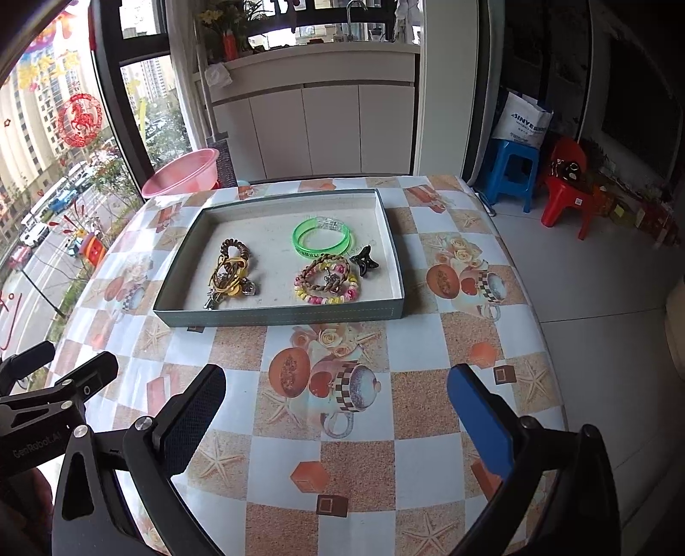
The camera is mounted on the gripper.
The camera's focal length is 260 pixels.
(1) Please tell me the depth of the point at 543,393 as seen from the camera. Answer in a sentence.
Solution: I'd say 197 mm.
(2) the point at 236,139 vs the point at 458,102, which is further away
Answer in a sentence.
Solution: The point at 236,139 sits farther back.
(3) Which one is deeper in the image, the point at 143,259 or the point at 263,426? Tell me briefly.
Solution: Probably the point at 143,259.
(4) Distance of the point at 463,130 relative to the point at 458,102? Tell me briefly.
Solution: Around 163 mm, point to point.
